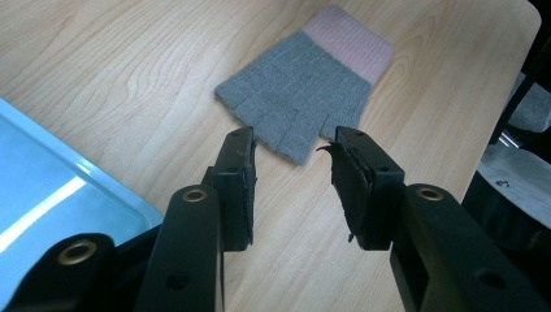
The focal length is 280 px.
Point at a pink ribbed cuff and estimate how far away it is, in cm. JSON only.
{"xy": [359, 48], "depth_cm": 28.0}
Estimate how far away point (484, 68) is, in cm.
31.4
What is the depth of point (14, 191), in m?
0.179
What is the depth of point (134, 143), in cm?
20.5
